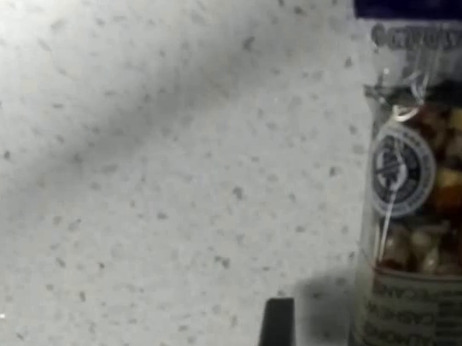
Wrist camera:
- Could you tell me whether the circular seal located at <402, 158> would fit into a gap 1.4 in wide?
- yes
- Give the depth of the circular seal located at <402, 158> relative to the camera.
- about 0.131 m
